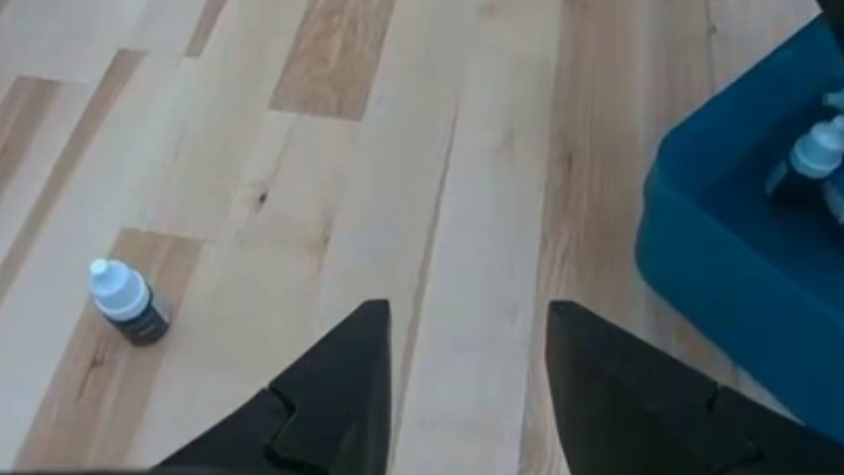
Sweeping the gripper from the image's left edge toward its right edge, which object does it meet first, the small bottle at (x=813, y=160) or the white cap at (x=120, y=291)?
the white cap

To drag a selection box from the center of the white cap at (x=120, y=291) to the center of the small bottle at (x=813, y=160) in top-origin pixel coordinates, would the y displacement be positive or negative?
negative

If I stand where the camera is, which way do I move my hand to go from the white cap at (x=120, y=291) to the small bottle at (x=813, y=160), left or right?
right

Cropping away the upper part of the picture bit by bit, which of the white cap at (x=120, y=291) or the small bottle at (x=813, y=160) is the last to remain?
the white cap

